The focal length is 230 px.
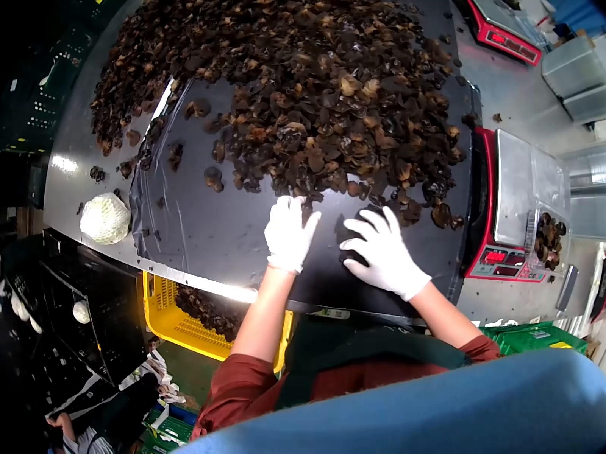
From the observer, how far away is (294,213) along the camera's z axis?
0.39 meters

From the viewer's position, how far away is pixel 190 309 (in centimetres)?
88.6

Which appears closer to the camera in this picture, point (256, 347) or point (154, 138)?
point (256, 347)

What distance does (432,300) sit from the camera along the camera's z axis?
1.004ft

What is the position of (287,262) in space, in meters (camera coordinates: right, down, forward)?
(-0.025, 0.058, 0.377)

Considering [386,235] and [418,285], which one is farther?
[386,235]

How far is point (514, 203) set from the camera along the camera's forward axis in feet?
0.96

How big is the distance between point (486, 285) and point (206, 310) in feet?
3.10

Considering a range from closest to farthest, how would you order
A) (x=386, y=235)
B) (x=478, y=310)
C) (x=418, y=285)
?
(x=418, y=285) → (x=386, y=235) → (x=478, y=310)

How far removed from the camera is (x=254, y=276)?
45.2cm

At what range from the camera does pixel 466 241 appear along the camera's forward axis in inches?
15.97

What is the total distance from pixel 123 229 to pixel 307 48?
55.3cm

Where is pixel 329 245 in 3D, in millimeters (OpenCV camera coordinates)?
(49, 34, 425)

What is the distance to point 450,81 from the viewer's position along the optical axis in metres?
0.39

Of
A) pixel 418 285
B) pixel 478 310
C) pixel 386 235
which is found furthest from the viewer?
pixel 478 310

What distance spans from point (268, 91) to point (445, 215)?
16.14 inches

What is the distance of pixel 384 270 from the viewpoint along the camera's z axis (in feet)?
1.10

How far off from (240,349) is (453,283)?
0.44m

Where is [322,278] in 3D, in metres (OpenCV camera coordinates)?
(0.036, 0.098, 0.433)

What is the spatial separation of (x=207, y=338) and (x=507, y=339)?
1.04 meters

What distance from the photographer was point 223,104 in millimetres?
428

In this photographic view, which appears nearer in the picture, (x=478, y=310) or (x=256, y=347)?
(x=256, y=347)

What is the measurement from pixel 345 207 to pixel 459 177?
265 mm
